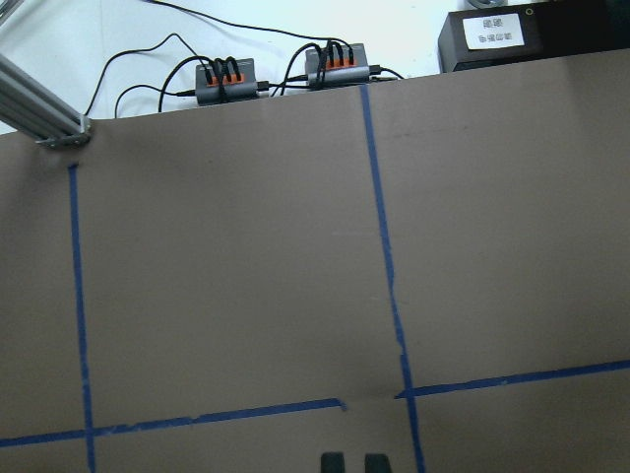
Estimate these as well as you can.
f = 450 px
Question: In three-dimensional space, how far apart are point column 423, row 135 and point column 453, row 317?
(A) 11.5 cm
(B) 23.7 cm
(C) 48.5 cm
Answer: B

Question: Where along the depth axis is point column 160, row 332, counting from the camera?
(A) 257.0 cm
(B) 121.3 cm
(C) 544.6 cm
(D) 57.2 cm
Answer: D

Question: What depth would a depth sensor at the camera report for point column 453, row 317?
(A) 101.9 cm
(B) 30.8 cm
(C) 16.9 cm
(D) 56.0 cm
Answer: D

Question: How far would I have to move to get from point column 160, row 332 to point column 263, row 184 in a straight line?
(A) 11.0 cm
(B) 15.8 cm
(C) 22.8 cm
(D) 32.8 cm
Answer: C

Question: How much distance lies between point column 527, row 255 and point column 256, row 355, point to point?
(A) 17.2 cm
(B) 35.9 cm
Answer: B

